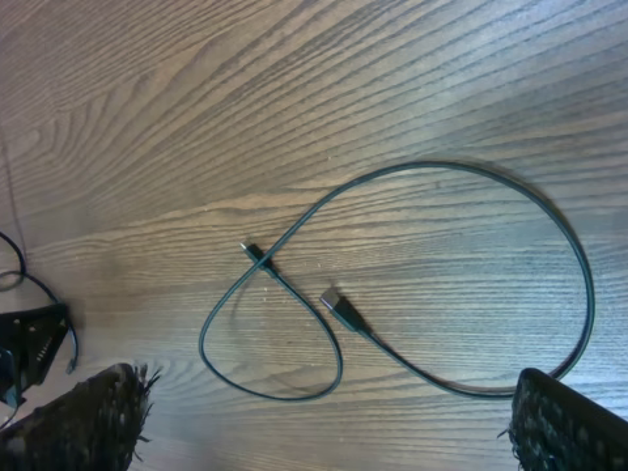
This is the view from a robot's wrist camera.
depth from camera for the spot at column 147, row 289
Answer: 46.6 centimetres
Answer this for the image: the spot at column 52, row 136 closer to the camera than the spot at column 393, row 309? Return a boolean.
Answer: false
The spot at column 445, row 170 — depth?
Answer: 26.6 centimetres
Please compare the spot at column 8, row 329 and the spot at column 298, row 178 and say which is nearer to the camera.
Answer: the spot at column 298, row 178
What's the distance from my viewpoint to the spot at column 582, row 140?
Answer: 22.3 centimetres
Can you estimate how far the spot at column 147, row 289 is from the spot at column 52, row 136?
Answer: 18.7 centimetres
